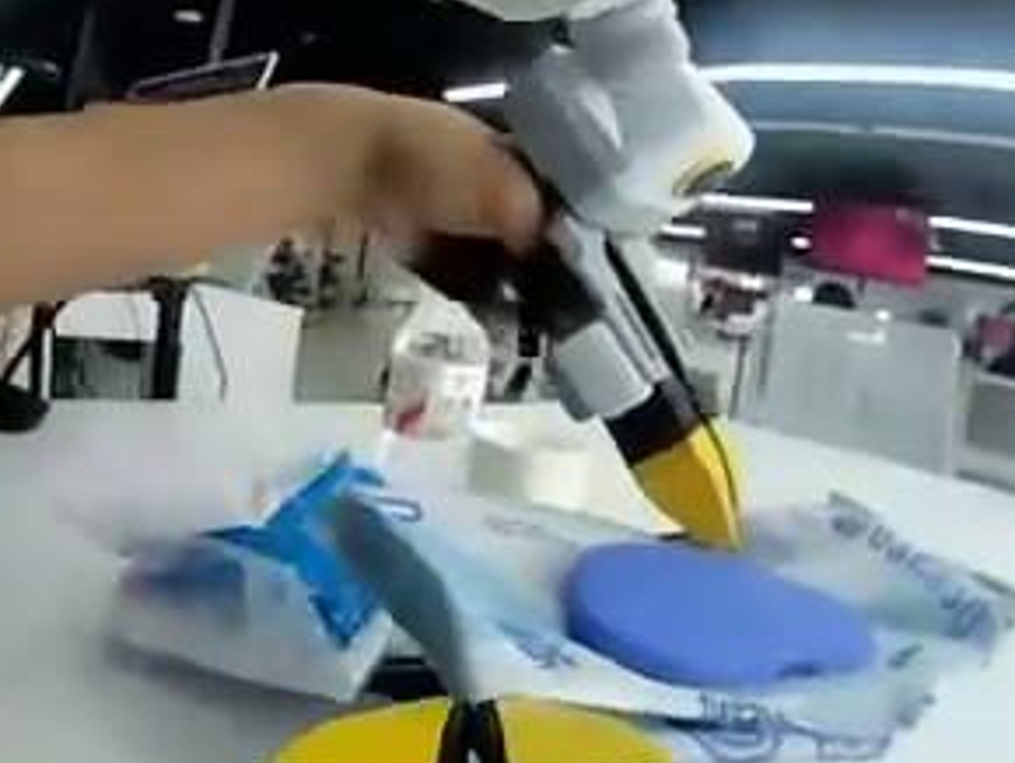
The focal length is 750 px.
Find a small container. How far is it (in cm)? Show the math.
Location: (446, 376)
Opposite edges: (385, 385), (486, 395)
Size in pixels = √((486 − 385)² + (395 − 385)²) = 101 px
Real size ≈ 6.3 cm
Distance = focal length × real size ÷ size in pixels = 750 × 6.3 ÷ 101 = 46.8 cm
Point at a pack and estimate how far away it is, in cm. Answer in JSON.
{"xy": [729, 621], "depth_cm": 19.5}
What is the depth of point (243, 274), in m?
2.72
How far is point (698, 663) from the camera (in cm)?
17.1
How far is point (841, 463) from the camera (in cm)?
96.4
